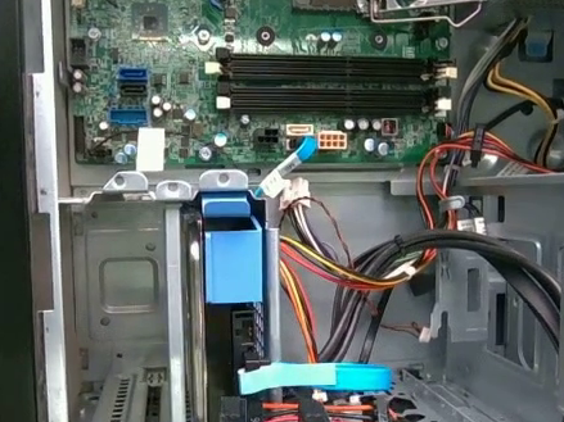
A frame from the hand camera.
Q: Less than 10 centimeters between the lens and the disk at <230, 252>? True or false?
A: False.
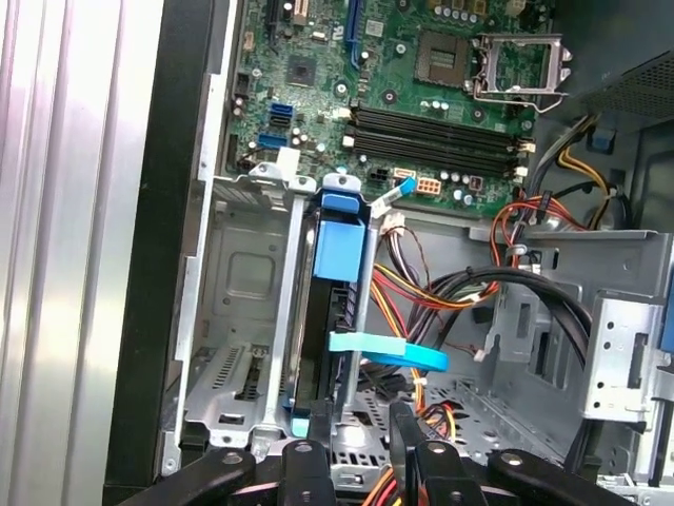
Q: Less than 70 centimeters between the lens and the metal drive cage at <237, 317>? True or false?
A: True.
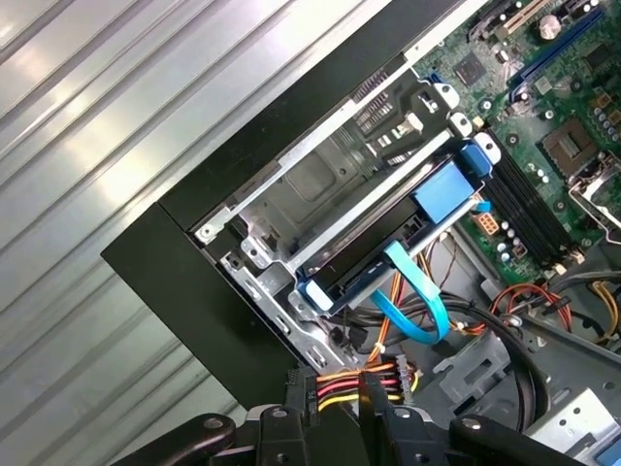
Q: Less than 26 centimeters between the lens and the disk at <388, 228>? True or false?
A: True.
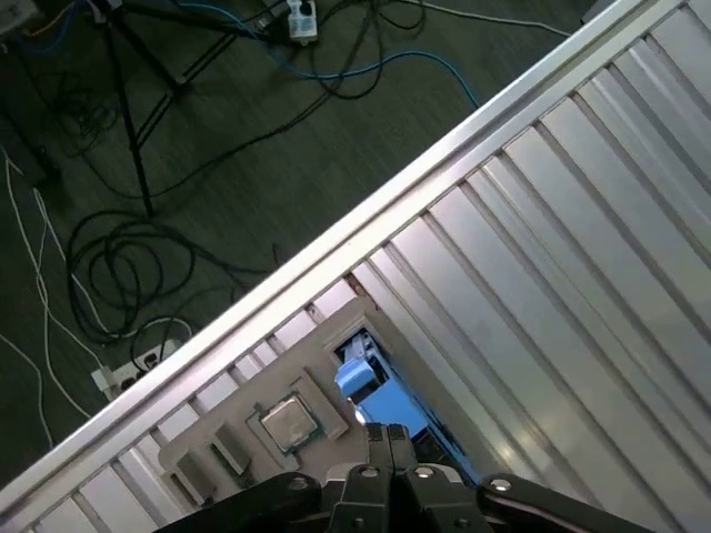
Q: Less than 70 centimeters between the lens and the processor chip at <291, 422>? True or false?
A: True.
